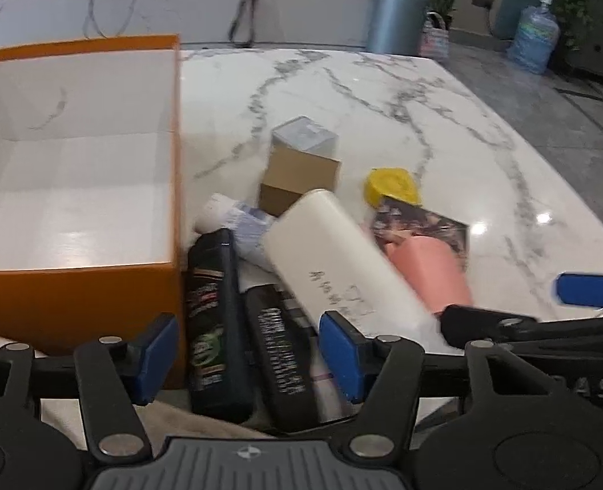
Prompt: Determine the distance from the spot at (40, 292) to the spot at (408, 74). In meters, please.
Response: 0.653 meters

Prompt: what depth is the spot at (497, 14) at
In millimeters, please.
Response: 2166 millimeters

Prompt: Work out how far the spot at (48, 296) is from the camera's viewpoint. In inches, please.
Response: 6.2 inches

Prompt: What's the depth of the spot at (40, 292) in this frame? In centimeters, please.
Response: 15.6 centimeters

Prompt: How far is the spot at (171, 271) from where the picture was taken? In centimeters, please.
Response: 16.5 centimeters

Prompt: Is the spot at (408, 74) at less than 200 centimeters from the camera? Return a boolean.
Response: true

